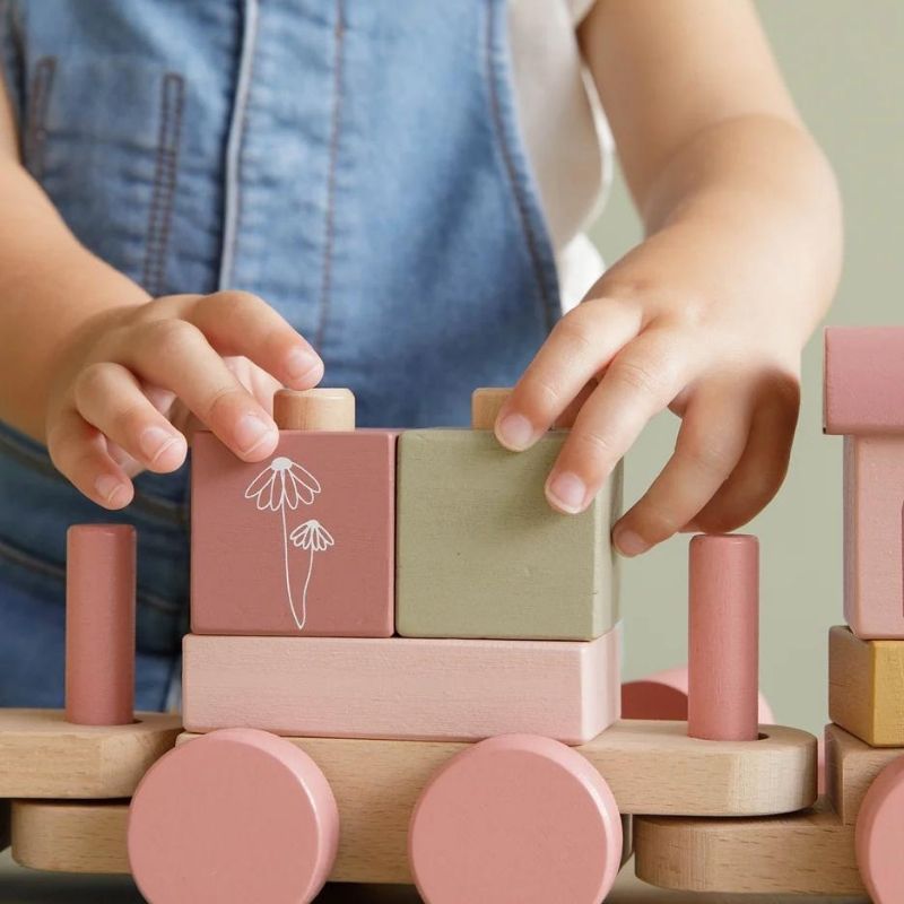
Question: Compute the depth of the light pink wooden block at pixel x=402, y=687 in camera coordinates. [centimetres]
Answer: 38.6

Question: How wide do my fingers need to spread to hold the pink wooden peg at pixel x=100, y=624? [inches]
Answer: 0.5

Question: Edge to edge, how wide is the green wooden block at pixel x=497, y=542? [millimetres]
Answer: 43

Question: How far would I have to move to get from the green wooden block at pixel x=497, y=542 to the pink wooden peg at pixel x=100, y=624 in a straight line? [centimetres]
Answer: 8.1

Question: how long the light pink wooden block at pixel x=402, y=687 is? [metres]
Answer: 0.077

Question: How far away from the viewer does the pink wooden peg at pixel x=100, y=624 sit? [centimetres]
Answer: 41.0

